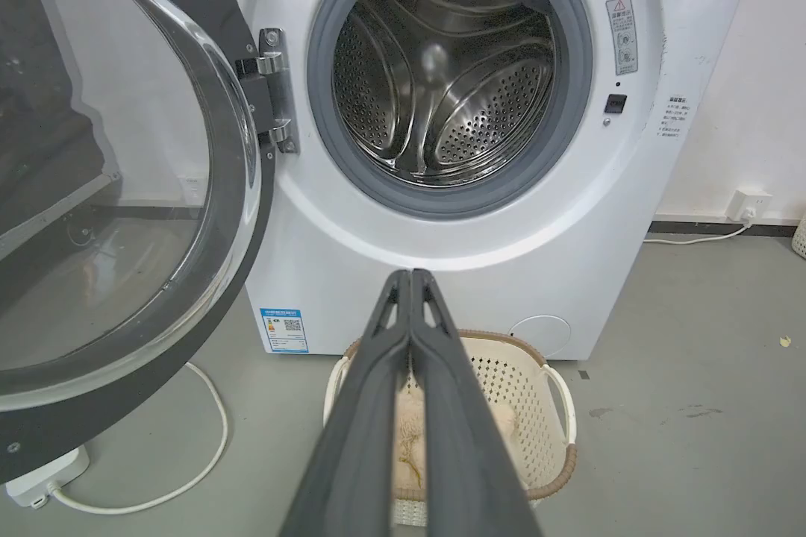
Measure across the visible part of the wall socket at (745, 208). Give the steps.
Physical size ≈ 10.2 cm
Endpoints: (740, 220), (756, 188)
Size in pixels = √((756 - 740)² + (220 - 188)²) = 36 px
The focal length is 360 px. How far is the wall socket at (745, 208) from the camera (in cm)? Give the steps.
Distance from the camera = focal length · physical size / size in pixels = 360 · 10.2 / 36 = 102.0 cm
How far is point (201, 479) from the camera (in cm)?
52.0
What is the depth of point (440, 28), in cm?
69.3
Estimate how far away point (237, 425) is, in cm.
59.1
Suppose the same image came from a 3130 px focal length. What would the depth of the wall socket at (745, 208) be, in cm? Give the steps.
Distance from the camera = focal length · physical size / size in pixels = 3130 · 10.2 / 36 = 886.8 cm
